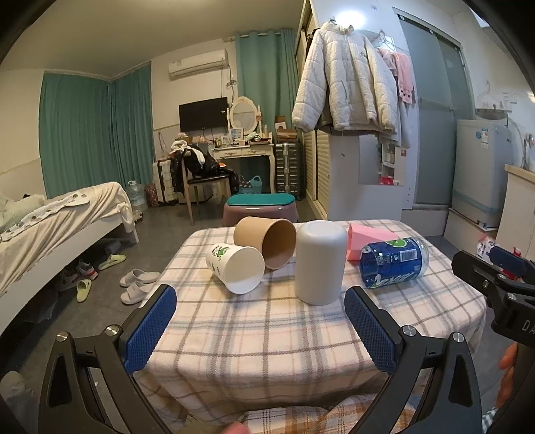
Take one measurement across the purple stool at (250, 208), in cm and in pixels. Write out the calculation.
Actual size ~ 31.6 cm
Endpoints: (223, 210), (296, 206)
Size in pixels = sqrt((296 - 223)**2 + (210 - 206)**2) = 73 px
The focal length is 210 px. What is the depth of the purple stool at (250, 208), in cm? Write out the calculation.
Depth = focal length * actual size / size in pixels = 210 * 31.6 / 73 = 90.9 cm
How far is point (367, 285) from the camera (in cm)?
27.6
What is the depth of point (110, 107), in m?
2.510
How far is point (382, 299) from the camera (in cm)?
24.8
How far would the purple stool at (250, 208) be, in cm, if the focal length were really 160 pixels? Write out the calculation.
Depth = focal length * actual size / size in pixels = 160 * 31.6 / 73 = 69.3 cm
